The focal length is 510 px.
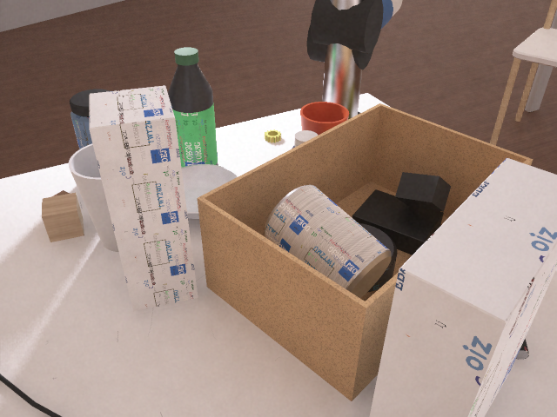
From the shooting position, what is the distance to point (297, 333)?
1.520 ft

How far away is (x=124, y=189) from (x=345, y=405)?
269 mm

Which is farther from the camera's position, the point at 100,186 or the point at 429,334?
the point at 100,186

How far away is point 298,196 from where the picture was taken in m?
0.493

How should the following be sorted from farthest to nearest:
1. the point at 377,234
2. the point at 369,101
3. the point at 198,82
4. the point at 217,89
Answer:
1. the point at 217,89
2. the point at 369,101
3. the point at 198,82
4. the point at 377,234

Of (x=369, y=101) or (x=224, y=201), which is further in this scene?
(x=369, y=101)

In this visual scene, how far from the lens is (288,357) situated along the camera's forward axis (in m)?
0.485

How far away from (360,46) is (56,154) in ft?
6.344

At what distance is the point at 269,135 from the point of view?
83.1cm

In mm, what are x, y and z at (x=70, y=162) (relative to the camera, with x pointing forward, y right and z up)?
(555, -226, 51)

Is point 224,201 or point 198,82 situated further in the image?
point 198,82

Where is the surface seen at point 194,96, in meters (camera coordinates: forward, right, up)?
(0.657, -0.108, 0.144)

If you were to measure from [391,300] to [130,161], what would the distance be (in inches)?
9.61

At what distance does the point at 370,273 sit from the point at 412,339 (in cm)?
16.8

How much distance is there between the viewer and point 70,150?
2.307 metres

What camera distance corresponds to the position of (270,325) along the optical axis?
0.493m

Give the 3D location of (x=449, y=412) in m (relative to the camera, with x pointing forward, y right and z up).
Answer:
(0.306, 0.103, -0.123)

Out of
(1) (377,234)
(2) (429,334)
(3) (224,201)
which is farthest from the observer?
(1) (377,234)

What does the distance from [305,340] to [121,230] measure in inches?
7.70

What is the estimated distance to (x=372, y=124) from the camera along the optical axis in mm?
661

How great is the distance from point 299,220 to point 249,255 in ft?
0.195

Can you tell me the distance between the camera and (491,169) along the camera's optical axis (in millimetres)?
584

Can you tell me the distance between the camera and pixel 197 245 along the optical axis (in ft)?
2.018
